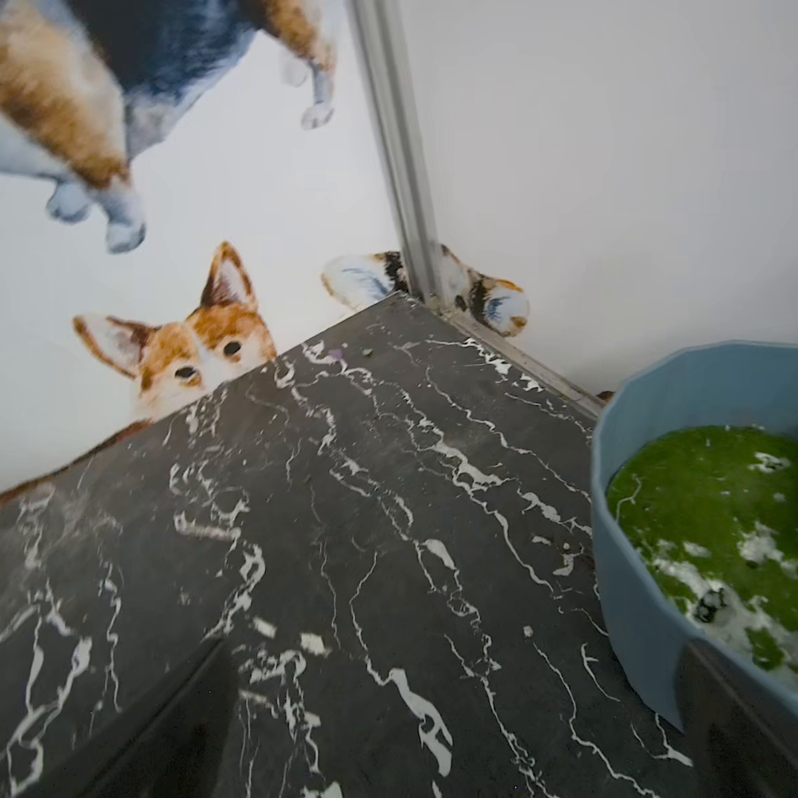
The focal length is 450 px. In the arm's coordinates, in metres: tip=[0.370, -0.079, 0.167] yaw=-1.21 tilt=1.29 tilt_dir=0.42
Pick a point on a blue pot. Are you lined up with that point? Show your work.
Blue pot: at (652, 607)
Going straight down, the gripper lands at: (522, 796)
Gap right in the image: about 0.051 m
Gap up in the image: about 0.025 m
Image right, in the arm's axes = (cos(yaw), sin(yaw)) = (cos(-1.21), sin(-1.21)) = (0.353, -0.936)
Image up, in the arm's axes = (-sin(yaw), cos(yaw)) = (0.936, 0.353)
Move = gap right * image right + gap up * image up = 0.051 * (0.353, -0.936) + 0.025 * (0.936, 0.353) = (0.041, -0.039) m
Goal = tip + move = (0.370, -0.079) + (0.041, -0.039) = (0.411, -0.118) m
Distance to move = sqrt(0.041^2 + (-0.039)^2) = 0.057 m
Lined up (within 0.02 m)? 0.057 >= 0.02, so no
